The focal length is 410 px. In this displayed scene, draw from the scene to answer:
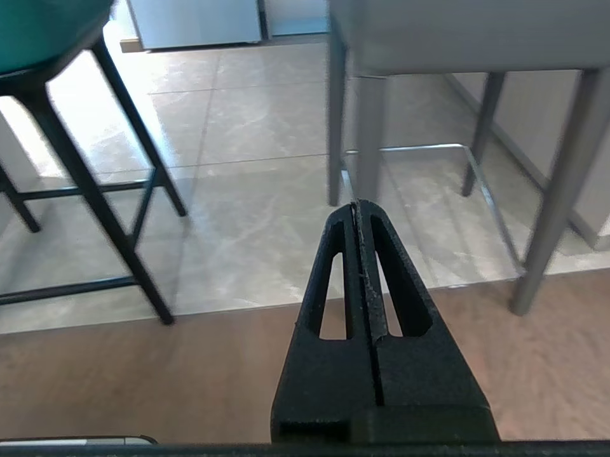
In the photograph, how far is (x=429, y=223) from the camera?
1.133 metres

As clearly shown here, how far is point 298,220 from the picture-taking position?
116.6 cm

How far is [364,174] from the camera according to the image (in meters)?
0.644

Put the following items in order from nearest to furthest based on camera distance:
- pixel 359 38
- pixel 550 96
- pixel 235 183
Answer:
pixel 359 38 → pixel 550 96 → pixel 235 183

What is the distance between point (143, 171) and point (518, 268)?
1168 millimetres

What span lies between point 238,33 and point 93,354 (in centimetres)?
187.8

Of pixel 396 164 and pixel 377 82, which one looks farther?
pixel 396 164

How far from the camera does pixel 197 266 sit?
1.054 meters

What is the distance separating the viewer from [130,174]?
4.535 feet

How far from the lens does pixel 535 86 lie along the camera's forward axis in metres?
1.099

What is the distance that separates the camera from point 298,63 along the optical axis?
2.042 metres

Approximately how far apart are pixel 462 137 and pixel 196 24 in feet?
5.022

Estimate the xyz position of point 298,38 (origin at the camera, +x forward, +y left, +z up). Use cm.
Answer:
(230.6, 3.2, 107.3)

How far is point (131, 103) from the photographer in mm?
942

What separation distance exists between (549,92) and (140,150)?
1.313m

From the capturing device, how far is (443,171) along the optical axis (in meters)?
1.314

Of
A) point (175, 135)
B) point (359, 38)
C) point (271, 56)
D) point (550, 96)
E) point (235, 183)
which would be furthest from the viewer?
point (271, 56)

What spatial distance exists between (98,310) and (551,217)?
97.8 cm

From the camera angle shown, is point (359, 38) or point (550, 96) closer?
point (359, 38)

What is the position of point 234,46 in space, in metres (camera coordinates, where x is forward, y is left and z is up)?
(2.259, 0.382, 1.002)

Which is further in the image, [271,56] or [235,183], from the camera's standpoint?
[271,56]

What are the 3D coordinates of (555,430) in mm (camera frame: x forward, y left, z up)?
(711, -451, -363)

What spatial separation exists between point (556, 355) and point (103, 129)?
5.432 feet
